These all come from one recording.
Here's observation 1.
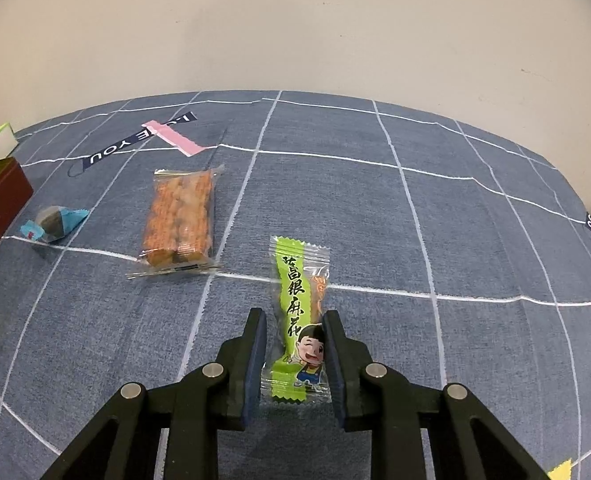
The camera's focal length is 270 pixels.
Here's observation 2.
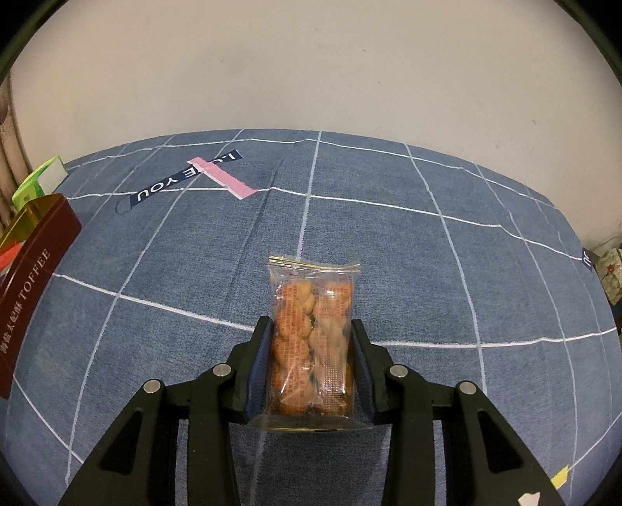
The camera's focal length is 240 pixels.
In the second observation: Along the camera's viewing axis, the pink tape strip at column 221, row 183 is 21 centimeters out.
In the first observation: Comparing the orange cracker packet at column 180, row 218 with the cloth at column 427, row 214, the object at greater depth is the cloth.
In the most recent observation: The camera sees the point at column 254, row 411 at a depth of 7 centimeters.
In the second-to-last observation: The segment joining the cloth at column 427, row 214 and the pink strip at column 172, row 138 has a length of 24 centimeters.
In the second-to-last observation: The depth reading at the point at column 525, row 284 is 14 centimeters.
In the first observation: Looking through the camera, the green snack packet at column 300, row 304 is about 12 centimeters away.
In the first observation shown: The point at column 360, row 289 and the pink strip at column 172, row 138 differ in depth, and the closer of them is the point at column 360, row 289.
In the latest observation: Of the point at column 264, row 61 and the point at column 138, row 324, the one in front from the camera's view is the point at column 138, row 324.
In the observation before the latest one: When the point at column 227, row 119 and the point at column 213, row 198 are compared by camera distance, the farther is the point at column 227, row 119.
